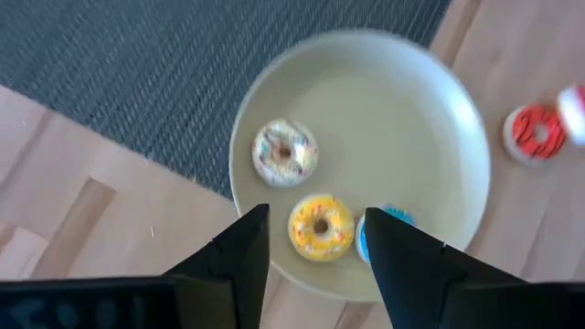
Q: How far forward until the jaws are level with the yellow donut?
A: 0.097 metres.
